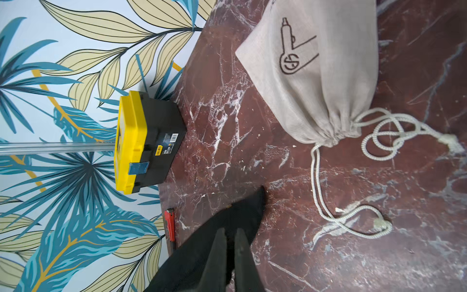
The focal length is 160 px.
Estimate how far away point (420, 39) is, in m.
0.163
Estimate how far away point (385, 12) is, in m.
0.182
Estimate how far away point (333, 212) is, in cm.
22.6
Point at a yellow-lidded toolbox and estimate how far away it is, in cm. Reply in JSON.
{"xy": [151, 129], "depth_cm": 46.9}
